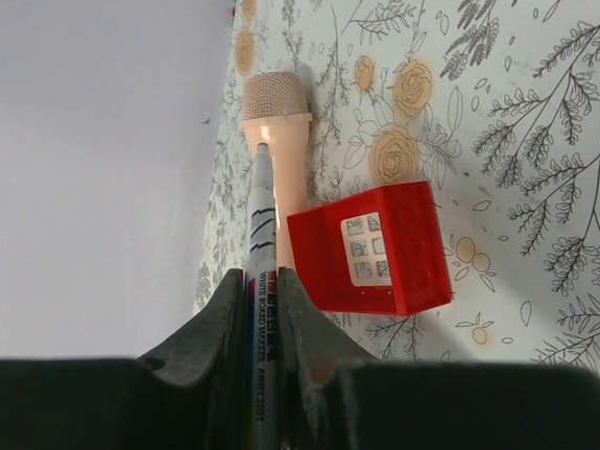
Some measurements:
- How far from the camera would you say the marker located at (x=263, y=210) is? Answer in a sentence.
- The depth is 13.9cm.
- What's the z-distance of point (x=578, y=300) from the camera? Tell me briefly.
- 18.6cm from the camera.
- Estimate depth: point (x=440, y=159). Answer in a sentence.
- That's 23.3cm.
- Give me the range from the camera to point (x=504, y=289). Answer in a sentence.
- I'd say 21.2cm.
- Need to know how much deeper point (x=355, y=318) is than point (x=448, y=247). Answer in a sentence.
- It's 7.4cm deeper.
